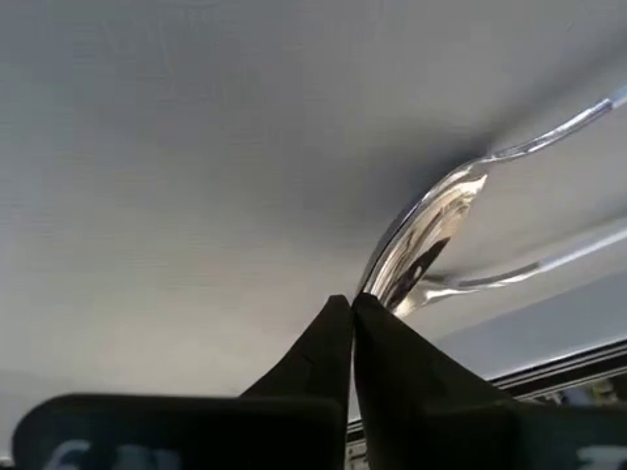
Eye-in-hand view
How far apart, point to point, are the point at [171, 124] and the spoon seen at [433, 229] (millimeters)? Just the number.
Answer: 74
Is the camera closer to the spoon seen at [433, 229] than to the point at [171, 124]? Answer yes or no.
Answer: No.
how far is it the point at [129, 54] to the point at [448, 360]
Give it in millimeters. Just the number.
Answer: 73
